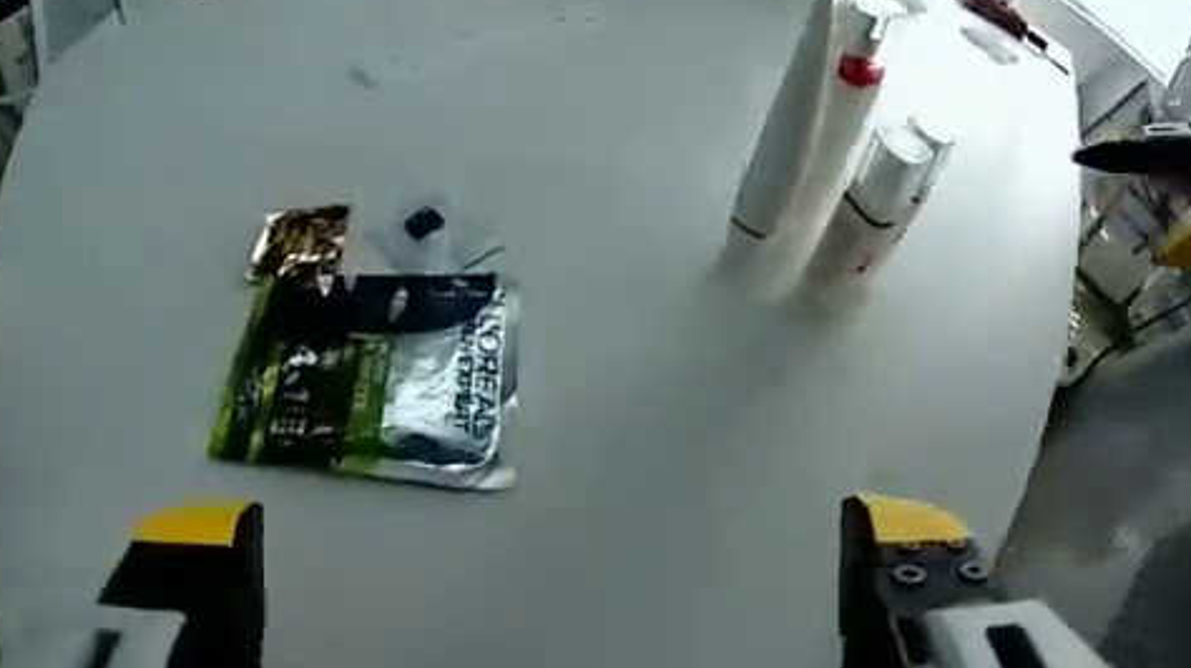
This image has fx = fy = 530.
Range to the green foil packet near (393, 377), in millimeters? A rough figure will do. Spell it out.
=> Two hundred fifty millimetres.
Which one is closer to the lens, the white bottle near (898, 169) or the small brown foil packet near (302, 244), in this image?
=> The white bottle.
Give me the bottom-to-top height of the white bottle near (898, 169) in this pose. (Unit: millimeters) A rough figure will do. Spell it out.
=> One hundred seventeen millimetres.
